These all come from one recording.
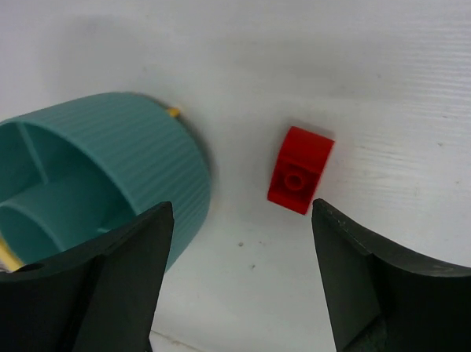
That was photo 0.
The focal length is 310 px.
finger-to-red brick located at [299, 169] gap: 7.3 cm
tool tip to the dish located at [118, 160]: 7.9 cm
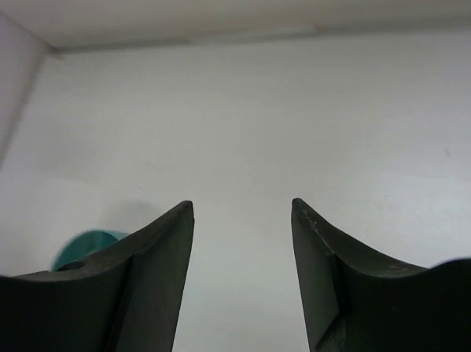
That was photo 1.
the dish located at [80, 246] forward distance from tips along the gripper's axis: 10.7 cm
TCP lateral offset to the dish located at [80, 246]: 23.3 cm to the left
